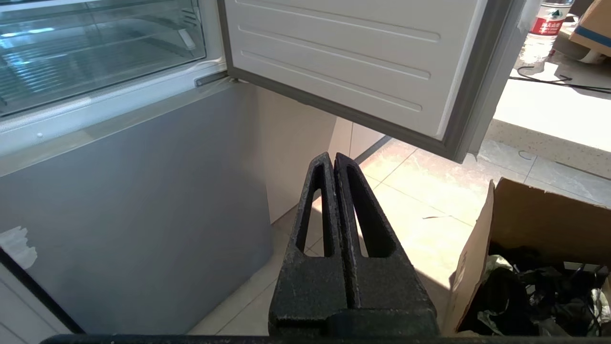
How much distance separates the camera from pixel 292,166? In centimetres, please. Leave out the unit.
122.7
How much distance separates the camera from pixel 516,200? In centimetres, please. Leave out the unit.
107.2
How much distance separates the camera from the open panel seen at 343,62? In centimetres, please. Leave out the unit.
53.4
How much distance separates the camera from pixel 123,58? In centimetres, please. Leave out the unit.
63.6
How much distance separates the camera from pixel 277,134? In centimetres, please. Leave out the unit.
106.6
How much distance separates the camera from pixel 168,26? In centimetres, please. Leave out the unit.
68.1
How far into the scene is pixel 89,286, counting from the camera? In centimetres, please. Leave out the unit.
69.0
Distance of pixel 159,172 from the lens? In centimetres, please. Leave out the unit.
70.4
